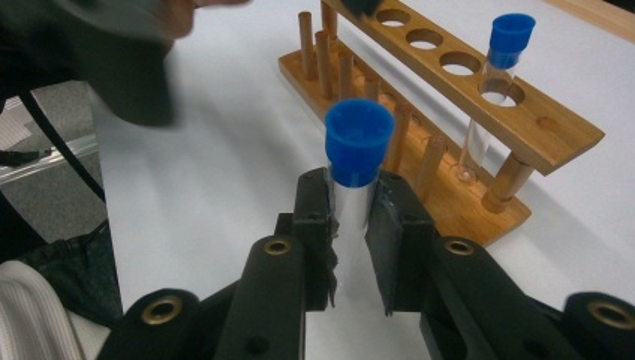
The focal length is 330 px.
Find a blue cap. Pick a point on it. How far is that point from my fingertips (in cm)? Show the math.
Where the fingertips would meet: at (342, 198), depth ≈ 11.2 cm
Blue cap: at (357, 143), depth ≈ 6.3 cm
Forward = object depth - fingertip depth = 6.3 - 11.2 = -4.9 cm
Right of the fingertips ≈ -0.1 cm
Down from the fingertips ≈ -1.4 cm
Straight-line distance = sqrt(forward^2 + right^2 + down^2) = sqrt((-4.9)^2 + (-0.1)^2 + (-1.4)^2) = 5.1 cm
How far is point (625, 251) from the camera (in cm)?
20.2
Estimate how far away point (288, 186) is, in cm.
24.5
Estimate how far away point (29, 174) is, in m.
1.16
